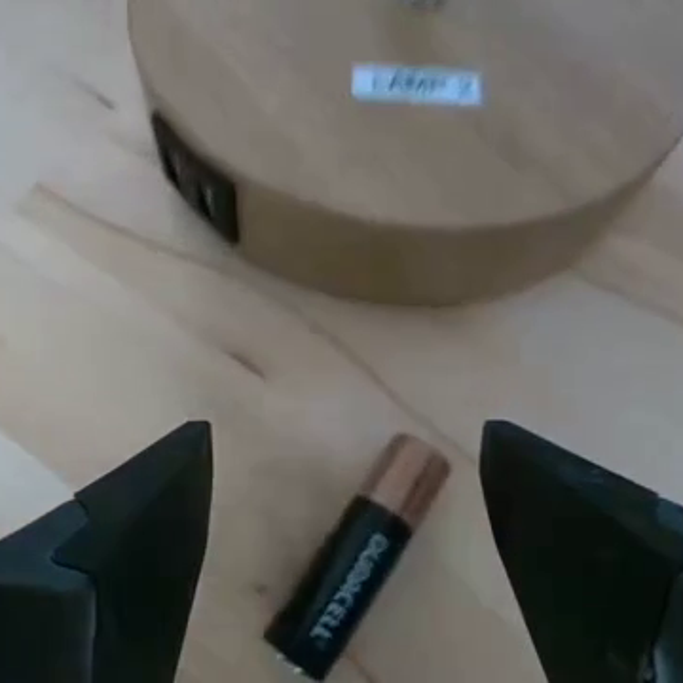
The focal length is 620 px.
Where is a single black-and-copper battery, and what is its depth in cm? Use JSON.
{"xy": [359, 556], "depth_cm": 11.3}
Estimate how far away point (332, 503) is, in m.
0.128
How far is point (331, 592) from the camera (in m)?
0.111
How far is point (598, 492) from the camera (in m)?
0.075
